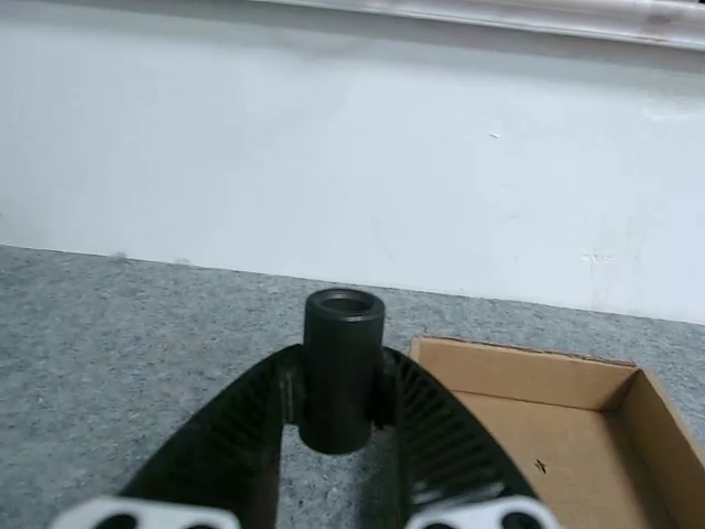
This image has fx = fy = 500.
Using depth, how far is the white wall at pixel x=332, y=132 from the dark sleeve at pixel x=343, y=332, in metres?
0.335 metres

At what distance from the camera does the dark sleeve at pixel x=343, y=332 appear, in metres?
0.119 metres

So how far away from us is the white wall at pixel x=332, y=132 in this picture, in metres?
0.427 metres

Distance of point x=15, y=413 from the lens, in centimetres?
29.1 centimetres

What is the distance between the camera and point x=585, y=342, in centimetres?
42.7 centimetres

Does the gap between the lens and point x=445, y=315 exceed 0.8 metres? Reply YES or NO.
NO

